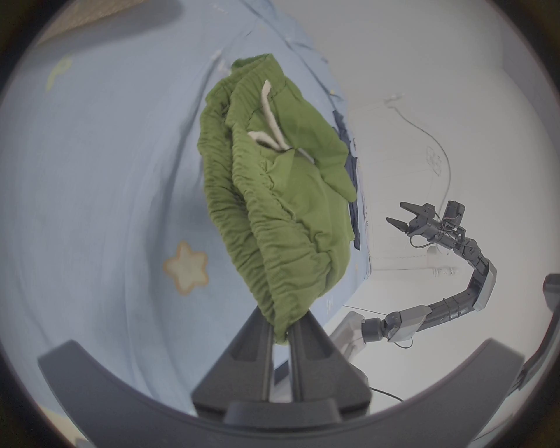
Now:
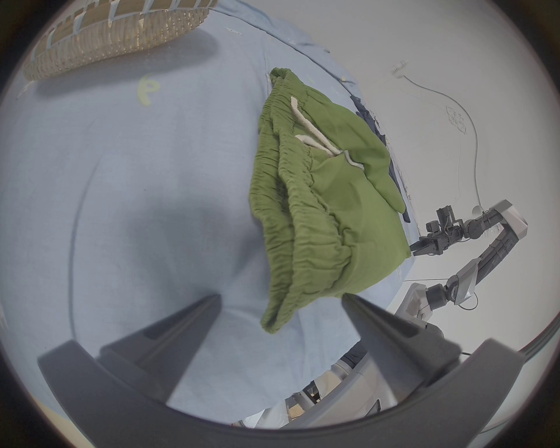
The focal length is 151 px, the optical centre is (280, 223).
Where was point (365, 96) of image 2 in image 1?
[351, 119]
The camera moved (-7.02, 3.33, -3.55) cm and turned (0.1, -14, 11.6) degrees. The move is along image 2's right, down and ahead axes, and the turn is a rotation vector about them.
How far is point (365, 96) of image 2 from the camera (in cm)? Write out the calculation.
In image 1: (351, 119)
Lens distortion: too large to triangulate
Depth by eye ~ 95.6 cm
